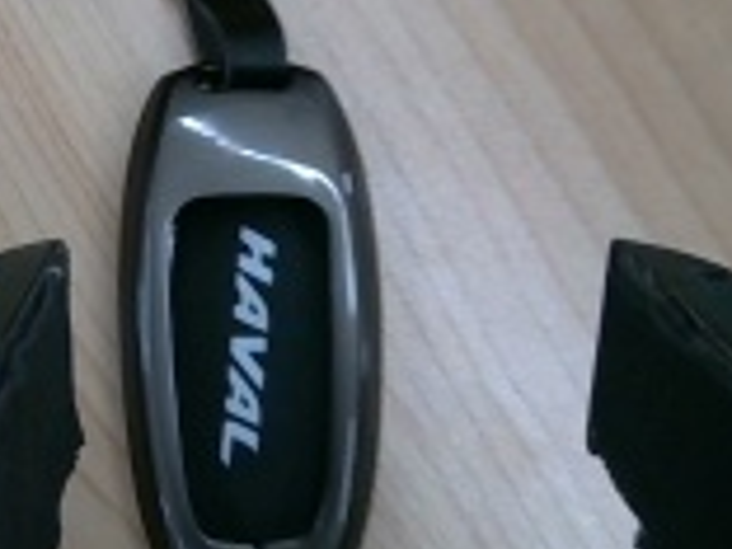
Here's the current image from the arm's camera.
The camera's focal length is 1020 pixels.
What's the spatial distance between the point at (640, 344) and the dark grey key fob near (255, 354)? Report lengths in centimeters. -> 7.7
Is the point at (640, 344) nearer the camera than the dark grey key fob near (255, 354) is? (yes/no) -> Yes.
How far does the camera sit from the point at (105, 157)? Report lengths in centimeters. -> 17.6
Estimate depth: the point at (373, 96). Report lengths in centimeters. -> 18.5
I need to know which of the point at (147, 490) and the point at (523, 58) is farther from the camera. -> point at (523, 58)
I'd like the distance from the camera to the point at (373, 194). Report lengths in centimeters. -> 18.2
